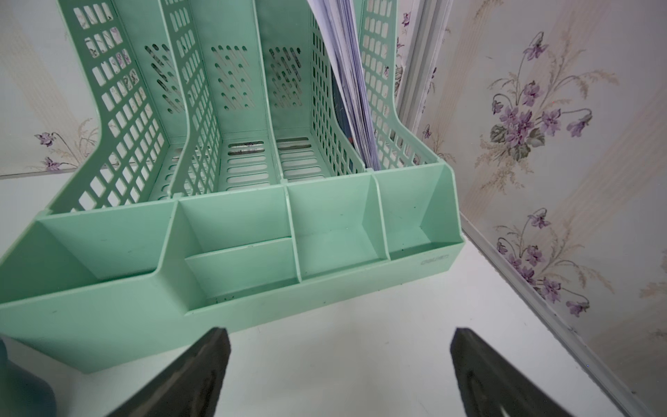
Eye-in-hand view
Input: Check the distance from my fingertips to the green organiser near [145, 313].
Output: 5.2 inches.
